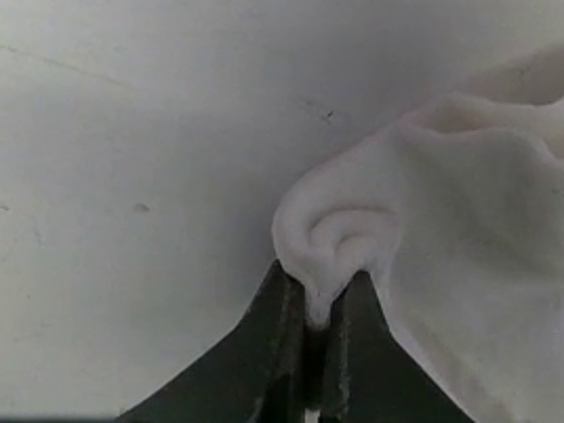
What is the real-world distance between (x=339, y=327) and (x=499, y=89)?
0.06m

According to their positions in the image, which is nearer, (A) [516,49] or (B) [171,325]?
(A) [516,49]

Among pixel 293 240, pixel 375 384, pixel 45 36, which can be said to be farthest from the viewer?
pixel 293 240

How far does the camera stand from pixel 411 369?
0.10 metres

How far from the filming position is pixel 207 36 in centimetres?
12.8

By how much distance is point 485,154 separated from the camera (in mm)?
144

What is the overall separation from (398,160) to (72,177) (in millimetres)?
55

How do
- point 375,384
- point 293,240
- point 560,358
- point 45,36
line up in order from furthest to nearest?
point 560,358 > point 293,240 > point 45,36 > point 375,384

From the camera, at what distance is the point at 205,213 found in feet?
0.48

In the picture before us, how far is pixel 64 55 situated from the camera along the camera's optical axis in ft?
0.42

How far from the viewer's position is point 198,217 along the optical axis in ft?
0.48

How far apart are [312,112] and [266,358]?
5.3 cm

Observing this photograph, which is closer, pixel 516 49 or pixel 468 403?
pixel 516 49

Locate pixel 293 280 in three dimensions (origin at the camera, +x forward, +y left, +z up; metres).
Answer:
(0.134, -0.002, -0.011)

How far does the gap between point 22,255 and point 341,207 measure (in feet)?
0.18

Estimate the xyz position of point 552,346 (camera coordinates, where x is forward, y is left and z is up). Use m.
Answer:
(0.181, -0.061, -0.030)

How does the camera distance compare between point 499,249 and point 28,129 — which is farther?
point 499,249

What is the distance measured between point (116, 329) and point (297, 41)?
0.216 feet

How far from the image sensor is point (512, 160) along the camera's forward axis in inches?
5.69

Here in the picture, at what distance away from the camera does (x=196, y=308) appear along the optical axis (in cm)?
16.0

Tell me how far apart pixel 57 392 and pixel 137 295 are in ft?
0.09

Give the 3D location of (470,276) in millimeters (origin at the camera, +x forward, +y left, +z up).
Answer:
(164, -38, -13)

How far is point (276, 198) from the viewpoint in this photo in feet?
0.49
